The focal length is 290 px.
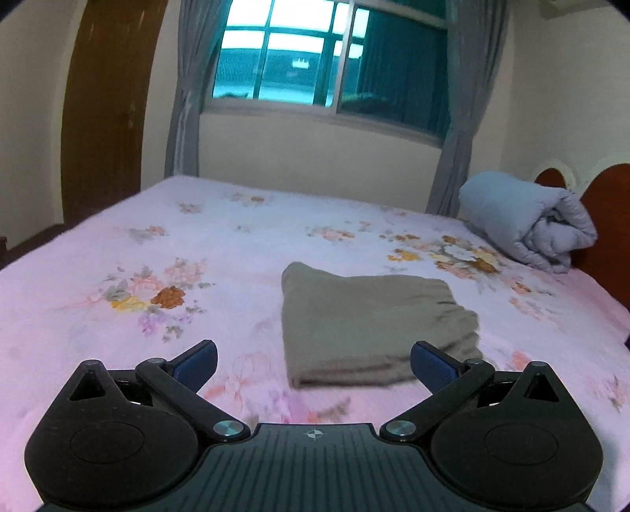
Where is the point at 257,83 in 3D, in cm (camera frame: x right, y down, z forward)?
(-36.6, -118.9, 154.4)

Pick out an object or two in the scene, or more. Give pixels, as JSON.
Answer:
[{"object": "red-brown headboard", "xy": [606, 221]}]

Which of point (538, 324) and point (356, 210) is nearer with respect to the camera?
point (538, 324)

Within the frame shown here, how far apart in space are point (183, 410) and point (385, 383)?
1.013 ft

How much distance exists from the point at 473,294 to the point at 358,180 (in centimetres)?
127.7

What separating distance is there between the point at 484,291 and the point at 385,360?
45.8 centimetres

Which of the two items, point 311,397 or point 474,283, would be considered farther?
point 474,283

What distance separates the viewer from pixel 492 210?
1.014 meters

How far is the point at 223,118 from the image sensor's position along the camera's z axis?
1.544m

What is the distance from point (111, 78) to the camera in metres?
1.300

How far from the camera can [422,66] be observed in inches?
58.83

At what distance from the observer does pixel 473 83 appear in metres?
1.385

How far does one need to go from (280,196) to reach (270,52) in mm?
1105

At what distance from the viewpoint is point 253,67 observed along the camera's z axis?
1.499 m

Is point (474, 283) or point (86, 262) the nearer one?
point (86, 262)

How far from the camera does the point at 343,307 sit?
0.417m

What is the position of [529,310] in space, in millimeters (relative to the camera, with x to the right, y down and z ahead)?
(521, 91, 583)

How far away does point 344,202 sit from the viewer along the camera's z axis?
1.233 m
